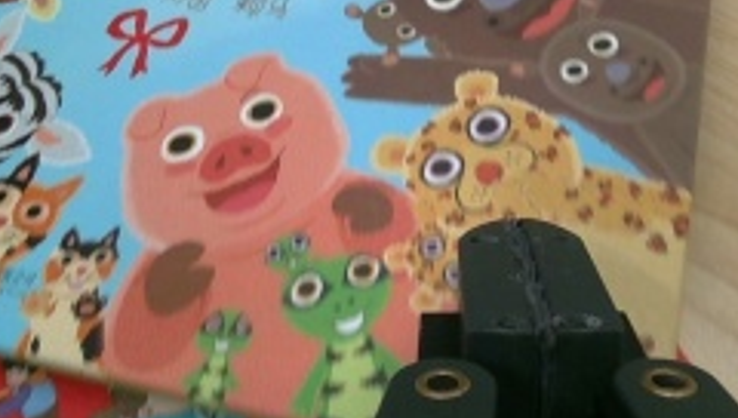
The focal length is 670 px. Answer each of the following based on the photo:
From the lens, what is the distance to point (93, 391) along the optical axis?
135 millimetres

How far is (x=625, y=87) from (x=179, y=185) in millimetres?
94

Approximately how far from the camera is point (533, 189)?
12.4 cm

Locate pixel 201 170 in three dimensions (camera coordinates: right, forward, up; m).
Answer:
(-0.034, 0.147, 0.008)

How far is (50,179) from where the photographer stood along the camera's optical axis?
0.512 ft

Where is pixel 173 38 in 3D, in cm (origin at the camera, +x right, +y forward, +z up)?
(-4.7, 17.2, 4.1)

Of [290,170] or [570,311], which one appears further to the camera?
[290,170]

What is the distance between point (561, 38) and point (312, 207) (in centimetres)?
6.5

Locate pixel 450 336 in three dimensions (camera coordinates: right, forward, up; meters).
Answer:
(0.010, 0.084, -0.016)

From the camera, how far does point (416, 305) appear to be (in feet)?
0.384

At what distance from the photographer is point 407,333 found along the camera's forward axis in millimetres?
115

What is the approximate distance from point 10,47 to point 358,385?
136mm

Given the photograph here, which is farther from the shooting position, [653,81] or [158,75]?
[158,75]

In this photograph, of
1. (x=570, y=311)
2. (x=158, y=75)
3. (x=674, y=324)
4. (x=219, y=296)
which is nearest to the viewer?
(x=570, y=311)

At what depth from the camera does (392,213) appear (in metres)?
0.129

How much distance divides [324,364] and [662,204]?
66 mm

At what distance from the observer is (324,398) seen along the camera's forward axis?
0.112 m

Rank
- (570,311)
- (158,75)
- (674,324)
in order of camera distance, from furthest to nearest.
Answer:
(158,75) → (674,324) → (570,311)

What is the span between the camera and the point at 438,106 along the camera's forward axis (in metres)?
0.140

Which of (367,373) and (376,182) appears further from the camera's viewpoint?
(376,182)

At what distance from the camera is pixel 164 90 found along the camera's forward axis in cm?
16.3

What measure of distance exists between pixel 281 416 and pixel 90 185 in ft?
0.233

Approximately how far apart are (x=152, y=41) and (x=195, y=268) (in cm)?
6.9
